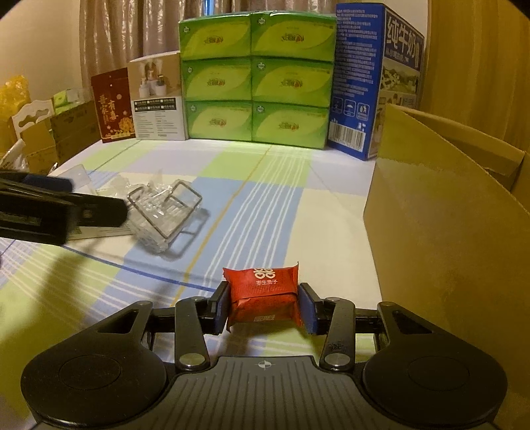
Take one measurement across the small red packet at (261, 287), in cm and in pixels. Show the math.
Actual span ≈ 2.8 cm
Opposite edges: (260, 268), (263, 320)
Span in pixels = √((263 − 260)² + (320 − 268)²) = 52 px
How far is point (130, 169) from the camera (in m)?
0.34
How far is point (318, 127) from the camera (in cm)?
37.6
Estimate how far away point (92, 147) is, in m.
0.44
